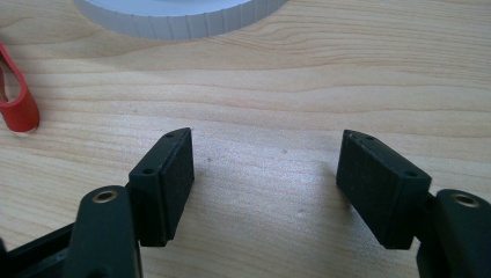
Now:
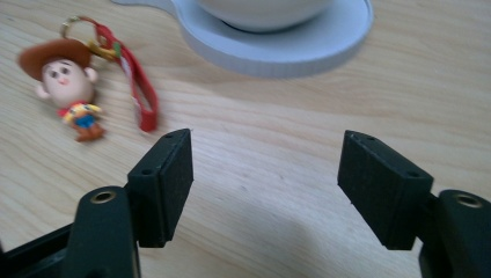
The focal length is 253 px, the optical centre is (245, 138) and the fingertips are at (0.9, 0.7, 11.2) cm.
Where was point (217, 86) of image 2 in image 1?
[121, 58]
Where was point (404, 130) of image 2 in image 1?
[354, 76]
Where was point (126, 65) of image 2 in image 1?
out of view
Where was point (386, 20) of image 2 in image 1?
out of view
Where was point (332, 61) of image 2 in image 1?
[262, 7]
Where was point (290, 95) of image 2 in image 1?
[214, 56]
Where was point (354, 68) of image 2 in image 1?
[290, 13]
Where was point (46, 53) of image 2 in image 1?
out of view
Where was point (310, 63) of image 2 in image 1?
[234, 10]
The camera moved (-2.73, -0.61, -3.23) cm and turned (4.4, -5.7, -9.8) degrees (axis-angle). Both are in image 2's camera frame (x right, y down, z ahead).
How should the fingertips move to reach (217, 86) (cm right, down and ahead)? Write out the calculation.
In image 1: (121, 58)
Lens distortion: small
With the camera's turn undone = (121, 58) rotated by (-4.4, 5.7, 9.8) degrees = (166, 65)
Parallax in x = 166 - 217 = -51 px
Pixels from centre = 166 - 245 = -79 px
Depth = (focal length × move right - pixels from centre × move ahead) / parallax = (253 × (-2.73) - (-79) × (-3.23)) / (-51) = (-690.69 - 255.17) / (-51) = -945.86 / (-51) = 18.5 cm
Right of the camera = (x - centre x) × depth / focal length = (217 - 245) × 18.5 / 253 = -2.0 cm
Down from the camera = (y - centre y) × depth / focal length = (86 - 138) × 18.5 / 253 = -3.8 cm
Offset = (right, down, depth) - fingertips = (-2.0, -3.8, 18.5) - (0.9, 0.7, 11.2) = (-2.9, -4.5, 7.3) cm
Would closing now pinch that exact spot? no
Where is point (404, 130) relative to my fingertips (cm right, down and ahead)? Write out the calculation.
In image 1: (354, 76)
Lens distortion: small
With the camera's turn undone = (354, 76) rotated by (-4.4, 5.7, 9.8) degrees = (391, 116)
Parallax in y = 116 - 130 = -14 px
Pixels from centre = 116 - 138 = -22 px
Depth = (focal length × move down - pixels from centre × move ahead) / parallax = (253 × (-0.61) - (-22) × (-3.23)) / (-14) = (-154.33 - 71.06) / (-14) = -225.39 / (-14) = 16.1 cm
Right of the camera ≈ 10.3 cm
Down from the camera ≈ -0.5 cm
Offset = (right, down, depth) - fingertips = (10.3, -0.5, 16.1) - (0.9, 0.7, 11.2) = (9.4, -1.2, 4.9) cm
Would closing now pinch that exact spot? no
